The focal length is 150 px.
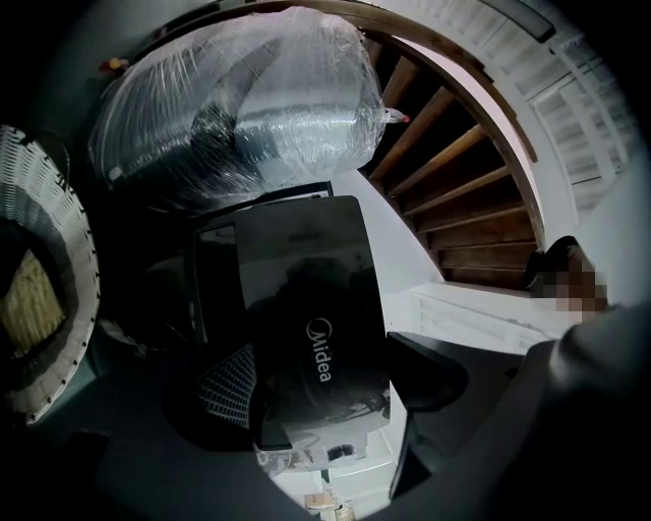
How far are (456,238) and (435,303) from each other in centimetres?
90.8

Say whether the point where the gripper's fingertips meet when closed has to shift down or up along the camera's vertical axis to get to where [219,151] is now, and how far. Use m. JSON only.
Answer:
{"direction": "up", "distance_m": 0.327}

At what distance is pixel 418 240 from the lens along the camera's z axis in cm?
156.9

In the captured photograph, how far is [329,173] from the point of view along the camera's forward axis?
53.5cm

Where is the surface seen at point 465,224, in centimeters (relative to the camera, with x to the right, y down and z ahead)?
(122.9, -28.3, 103.5)

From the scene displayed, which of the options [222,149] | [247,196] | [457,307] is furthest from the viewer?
[457,307]

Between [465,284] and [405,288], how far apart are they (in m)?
0.701

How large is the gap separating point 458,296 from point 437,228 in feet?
2.556

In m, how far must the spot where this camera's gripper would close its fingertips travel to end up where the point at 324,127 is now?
0.427

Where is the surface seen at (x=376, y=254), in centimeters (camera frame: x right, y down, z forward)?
(57.0, -2.2, 158.5)

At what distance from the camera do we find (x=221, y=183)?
445 mm

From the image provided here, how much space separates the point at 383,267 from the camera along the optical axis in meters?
1.599

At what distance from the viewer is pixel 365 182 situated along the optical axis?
1561mm

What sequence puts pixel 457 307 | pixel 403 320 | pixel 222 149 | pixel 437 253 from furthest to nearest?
pixel 403 320, pixel 437 253, pixel 457 307, pixel 222 149

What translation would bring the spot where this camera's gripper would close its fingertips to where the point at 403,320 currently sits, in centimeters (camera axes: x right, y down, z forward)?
(144.7, 109.7, 238.8)

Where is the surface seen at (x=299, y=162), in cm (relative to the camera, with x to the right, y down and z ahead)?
(-7.1, -28.5, 41.6)

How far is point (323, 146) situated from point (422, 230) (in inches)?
59.28

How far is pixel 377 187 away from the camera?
1.537 metres

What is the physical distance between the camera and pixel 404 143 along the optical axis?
922 millimetres

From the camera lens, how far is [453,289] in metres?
1.368

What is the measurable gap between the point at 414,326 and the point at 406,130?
264.1 cm

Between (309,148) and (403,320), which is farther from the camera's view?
(403,320)

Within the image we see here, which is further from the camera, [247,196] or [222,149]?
[247,196]

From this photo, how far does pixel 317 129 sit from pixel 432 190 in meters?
1.207

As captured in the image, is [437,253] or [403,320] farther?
[403,320]

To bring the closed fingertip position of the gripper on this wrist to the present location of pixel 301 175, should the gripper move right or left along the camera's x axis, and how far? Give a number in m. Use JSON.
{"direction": "left", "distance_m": 0.085}

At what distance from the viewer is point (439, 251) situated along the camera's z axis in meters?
1.547
